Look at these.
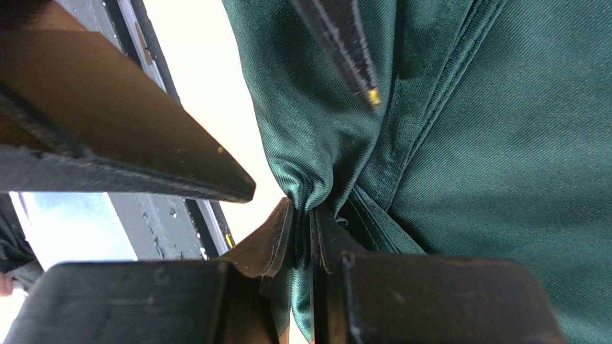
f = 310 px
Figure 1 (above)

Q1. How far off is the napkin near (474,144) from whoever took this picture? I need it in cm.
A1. The photo places the napkin near (474,144) at a depth of 10.7 cm.

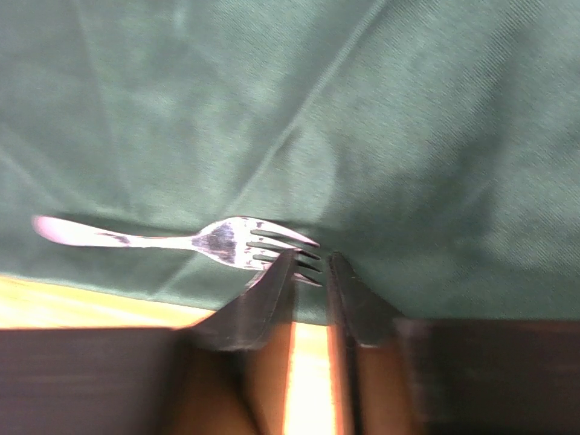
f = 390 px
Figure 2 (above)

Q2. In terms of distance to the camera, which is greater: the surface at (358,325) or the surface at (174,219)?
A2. For the surface at (358,325) versus the surface at (174,219), the deeper object is the surface at (174,219).

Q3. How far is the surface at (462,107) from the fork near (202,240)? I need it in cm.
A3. The surface at (462,107) and the fork near (202,240) sit about 11.8 cm from each other.

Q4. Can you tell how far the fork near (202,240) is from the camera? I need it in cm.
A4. Looking through the camera, the fork near (202,240) is about 17.6 cm away.

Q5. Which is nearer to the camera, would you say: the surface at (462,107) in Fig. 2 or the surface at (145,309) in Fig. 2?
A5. Measured from the camera, the closer of the surface at (462,107) in Fig. 2 and the surface at (145,309) in Fig. 2 is the surface at (462,107) in Fig. 2.

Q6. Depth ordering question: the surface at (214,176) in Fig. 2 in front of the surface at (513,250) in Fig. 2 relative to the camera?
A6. No

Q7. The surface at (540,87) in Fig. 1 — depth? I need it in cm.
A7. The surface at (540,87) in Fig. 1 has a depth from the camera of 9.4 cm.

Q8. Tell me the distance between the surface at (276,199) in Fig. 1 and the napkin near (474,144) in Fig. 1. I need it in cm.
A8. The actual distance between the surface at (276,199) in Fig. 1 and the napkin near (474,144) in Fig. 1 is close to 10.6 cm.

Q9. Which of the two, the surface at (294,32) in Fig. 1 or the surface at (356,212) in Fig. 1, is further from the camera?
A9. Checking the surface at (294,32) in Fig. 1 against the surface at (356,212) in Fig. 1, the farther from the camera turns out to be the surface at (356,212) in Fig. 1.

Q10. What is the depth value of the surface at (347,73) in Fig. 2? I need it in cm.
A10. The camera sees the surface at (347,73) in Fig. 2 at a depth of 13.0 cm.

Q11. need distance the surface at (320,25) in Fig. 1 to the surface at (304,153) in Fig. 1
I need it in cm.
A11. Straight-line distance, the surface at (320,25) in Fig. 1 to the surface at (304,153) in Fig. 1: 6.6 cm.

